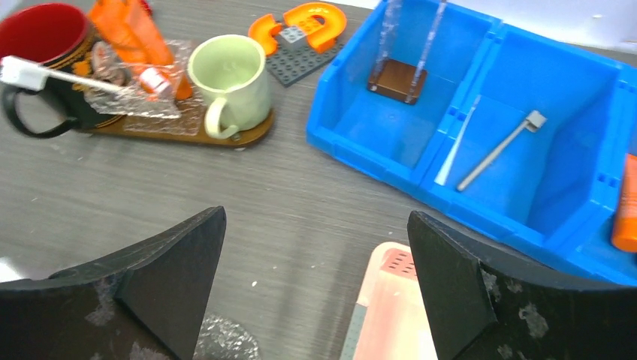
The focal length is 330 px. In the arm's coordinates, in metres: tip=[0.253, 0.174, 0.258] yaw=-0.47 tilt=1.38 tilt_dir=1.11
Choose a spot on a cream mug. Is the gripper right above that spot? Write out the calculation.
Cream mug: at (226, 63)
Where the gripper would land: (323, 300)
Offset right in the image ≈ -0.123 m
Offset up in the image ≈ 0.274 m
Image right, in the arm's axes = (cos(yaw), sin(yaw)) = (cos(-0.47), sin(-0.47)) = (0.892, -0.453)
Image up, in the arm's axes = (-sin(yaw), cos(yaw)) = (0.453, 0.892)
Move = offset right × image right + offset up × image up = -0.123 × (0.892, -0.453) + 0.274 × (0.453, 0.892) = (0.014, 0.300) m
New position = tip + move = (0.253, 0.174) + (0.014, 0.300) = (0.267, 0.474) m
Length of the move = √(0.014² + 0.300²) = 0.300 m
Lined up (within 0.02 m)? 0.300 ≥ 0.02, so no
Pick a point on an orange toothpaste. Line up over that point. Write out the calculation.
Orange toothpaste: at (620, 240)
Where the gripper would land: (323, 300)
Offset right in the image ≈ 0.346 m
Offset up in the image ≈ 0.065 m
Image right, in the arm's axes = (cos(yaw), sin(yaw)) = (cos(-0.47), sin(-0.47)) = (0.892, -0.453)
Image up, in the arm's axes = (-sin(yaw), cos(yaw)) = (0.453, 0.892)
Move = offset right × image right + offset up × image up = 0.346 × (0.892, -0.453) + 0.065 × (0.453, 0.892) = (0.338, -0.099) m
New position = tip + move = (0.253, 0.174) + (0.338, -0.099) = (0.591, 0.075) m
Length of the move = √(0.338² + (-0.099)²) = 0.352 m
Lined up before the move (within 0.02 m)? 0.352 ≥ 0.02, so no
